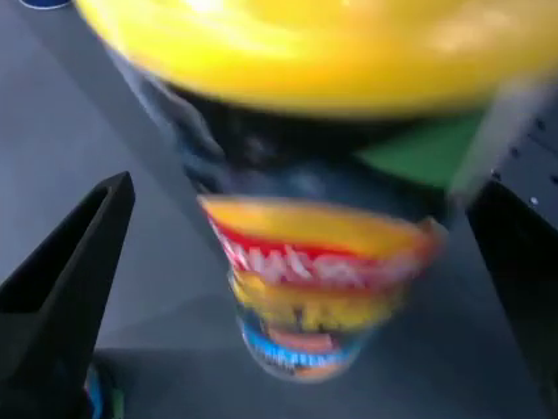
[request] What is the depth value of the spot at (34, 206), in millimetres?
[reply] about 253 mm
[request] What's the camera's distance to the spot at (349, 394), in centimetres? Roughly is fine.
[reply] about 20 cm
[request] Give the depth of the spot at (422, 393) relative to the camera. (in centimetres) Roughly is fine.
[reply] about 20 cm
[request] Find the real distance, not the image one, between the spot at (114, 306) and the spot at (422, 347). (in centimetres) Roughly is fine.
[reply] about 16 cm
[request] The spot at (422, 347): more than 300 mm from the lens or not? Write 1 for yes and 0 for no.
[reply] 0
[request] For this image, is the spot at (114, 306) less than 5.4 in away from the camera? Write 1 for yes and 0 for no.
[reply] 0
